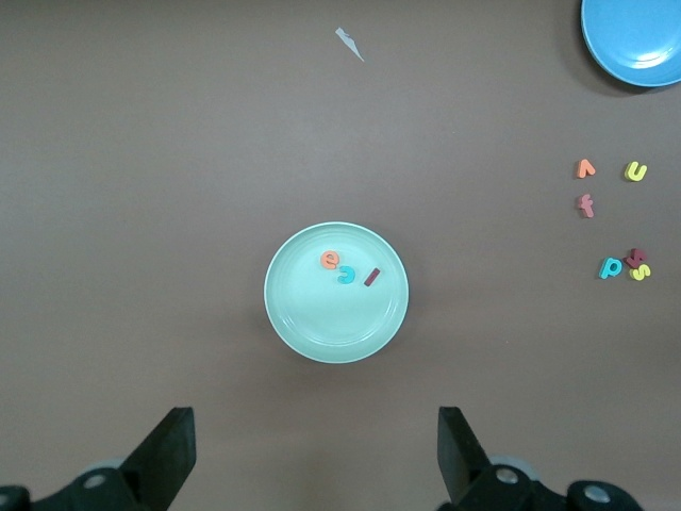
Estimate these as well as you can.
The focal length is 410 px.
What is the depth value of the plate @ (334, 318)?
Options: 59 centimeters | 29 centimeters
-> 59 centimeters
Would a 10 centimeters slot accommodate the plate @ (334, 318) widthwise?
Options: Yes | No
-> No
